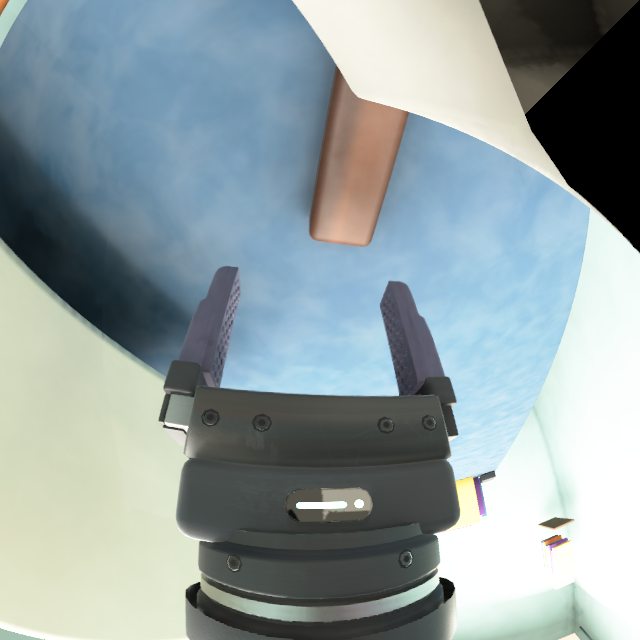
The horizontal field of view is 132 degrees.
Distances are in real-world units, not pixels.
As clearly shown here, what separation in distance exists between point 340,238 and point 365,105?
0.079 meters

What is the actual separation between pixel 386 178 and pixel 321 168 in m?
0.035

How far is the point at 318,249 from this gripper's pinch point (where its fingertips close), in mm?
75

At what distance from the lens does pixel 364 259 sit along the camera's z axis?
0.203 m

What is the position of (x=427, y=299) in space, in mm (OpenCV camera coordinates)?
(96, -18, 235)

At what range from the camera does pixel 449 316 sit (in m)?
0.253

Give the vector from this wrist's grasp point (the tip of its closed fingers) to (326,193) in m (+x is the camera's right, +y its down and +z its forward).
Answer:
(0.007, -0.053, 0.010)

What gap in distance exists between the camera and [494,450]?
80.5cm

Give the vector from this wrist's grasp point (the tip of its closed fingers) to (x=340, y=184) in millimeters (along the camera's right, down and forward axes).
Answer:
(14, -56, 6)

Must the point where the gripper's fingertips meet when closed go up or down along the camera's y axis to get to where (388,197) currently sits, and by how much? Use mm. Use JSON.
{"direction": "up", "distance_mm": 64}

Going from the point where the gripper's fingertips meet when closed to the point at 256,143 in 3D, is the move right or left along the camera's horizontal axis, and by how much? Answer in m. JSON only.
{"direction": "left", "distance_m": 0.034}

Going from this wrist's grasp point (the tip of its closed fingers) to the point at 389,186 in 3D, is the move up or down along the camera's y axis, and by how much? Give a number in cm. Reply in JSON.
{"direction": "up", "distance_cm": 6.9}

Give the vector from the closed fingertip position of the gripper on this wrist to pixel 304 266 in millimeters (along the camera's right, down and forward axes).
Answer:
(-9, -24, 77)

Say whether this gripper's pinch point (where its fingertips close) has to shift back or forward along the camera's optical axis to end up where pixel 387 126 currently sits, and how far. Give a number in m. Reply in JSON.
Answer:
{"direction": "back", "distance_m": 0.018}

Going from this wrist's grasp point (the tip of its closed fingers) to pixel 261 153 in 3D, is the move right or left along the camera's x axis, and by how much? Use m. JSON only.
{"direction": "left", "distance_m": 0.032}

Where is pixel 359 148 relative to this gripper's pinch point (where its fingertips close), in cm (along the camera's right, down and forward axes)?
(2.3, -7.1, -0.9)

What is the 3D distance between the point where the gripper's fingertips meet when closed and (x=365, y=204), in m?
0.058

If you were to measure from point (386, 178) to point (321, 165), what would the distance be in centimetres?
3.6

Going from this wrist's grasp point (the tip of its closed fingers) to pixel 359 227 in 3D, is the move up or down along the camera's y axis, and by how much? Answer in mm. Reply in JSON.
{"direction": "up", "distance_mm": 38}

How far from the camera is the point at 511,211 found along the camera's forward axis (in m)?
0.166
